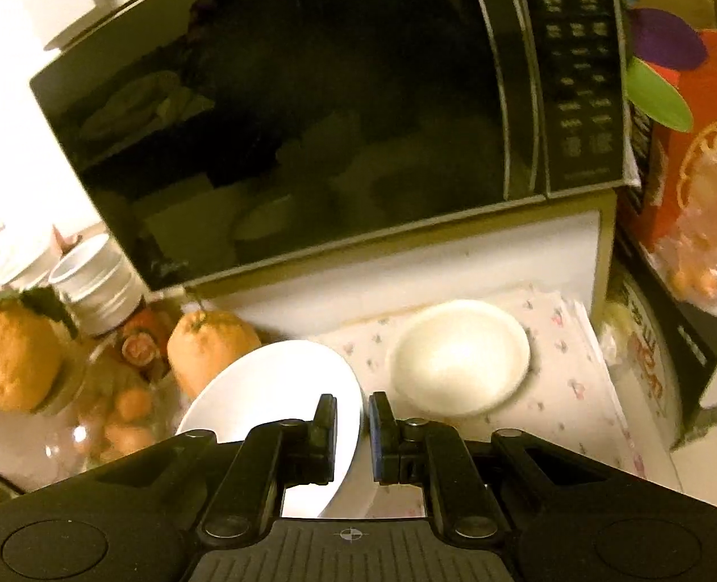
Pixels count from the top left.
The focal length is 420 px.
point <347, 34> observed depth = 9 inches
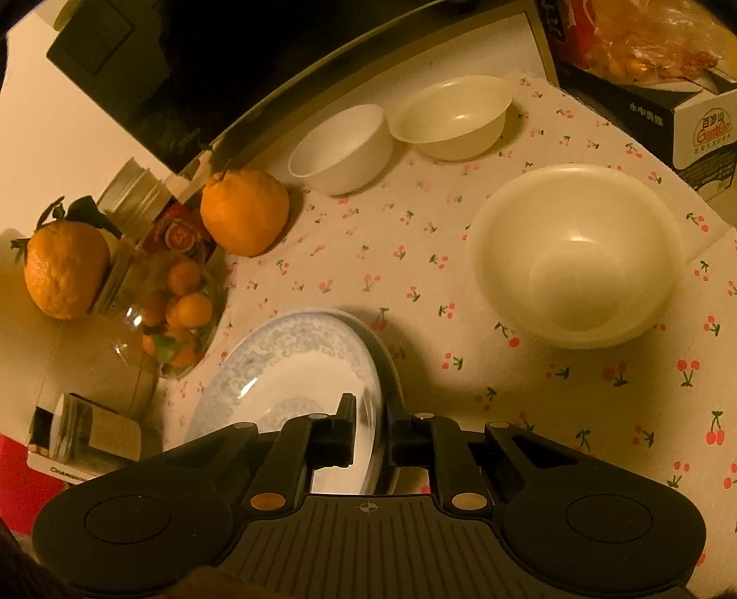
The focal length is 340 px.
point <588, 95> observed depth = 16 inches
